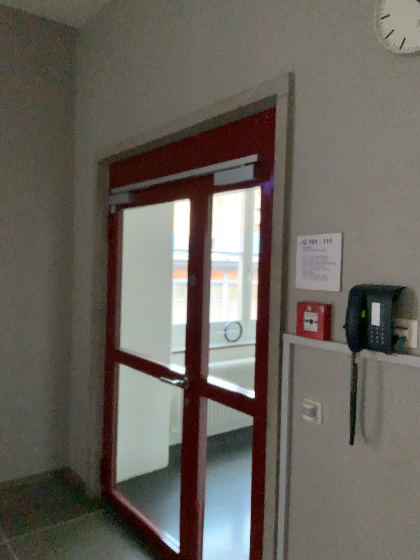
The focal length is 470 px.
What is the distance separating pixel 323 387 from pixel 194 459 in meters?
0.97

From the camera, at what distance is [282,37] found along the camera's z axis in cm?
191

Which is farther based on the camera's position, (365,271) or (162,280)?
(162,280)

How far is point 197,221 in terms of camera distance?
2.47 metres

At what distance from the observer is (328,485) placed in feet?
5.64

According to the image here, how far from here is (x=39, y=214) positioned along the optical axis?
351cm

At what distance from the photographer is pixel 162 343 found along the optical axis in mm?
3848

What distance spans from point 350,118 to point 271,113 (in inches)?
18.0

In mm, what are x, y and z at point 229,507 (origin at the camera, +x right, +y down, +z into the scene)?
(141, 1603, 3240)

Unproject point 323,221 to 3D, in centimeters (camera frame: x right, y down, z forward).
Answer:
(42, -20, 175)

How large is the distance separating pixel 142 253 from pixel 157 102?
54.4 inches

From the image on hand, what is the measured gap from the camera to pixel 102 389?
3.28 meters

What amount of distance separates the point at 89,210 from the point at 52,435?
5.75 ft

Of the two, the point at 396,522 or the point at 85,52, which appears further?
the point at 85,52

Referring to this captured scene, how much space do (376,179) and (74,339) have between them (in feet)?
8.72

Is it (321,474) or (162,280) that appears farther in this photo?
(162,280)

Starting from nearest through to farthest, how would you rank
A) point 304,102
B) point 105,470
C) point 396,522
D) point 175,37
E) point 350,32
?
1. point 396,522
2. point 350,32
3. point 304,102
4. point 175,37
5. point 105,470

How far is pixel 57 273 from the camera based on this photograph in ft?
11.9

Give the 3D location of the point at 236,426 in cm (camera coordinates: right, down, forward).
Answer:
(26, 147, 455)

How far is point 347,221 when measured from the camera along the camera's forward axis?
1.67 meters

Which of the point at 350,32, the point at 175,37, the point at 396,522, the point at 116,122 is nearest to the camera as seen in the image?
the point at 396,522

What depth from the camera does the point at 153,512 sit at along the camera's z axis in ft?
10.3

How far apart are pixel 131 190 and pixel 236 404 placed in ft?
4.98
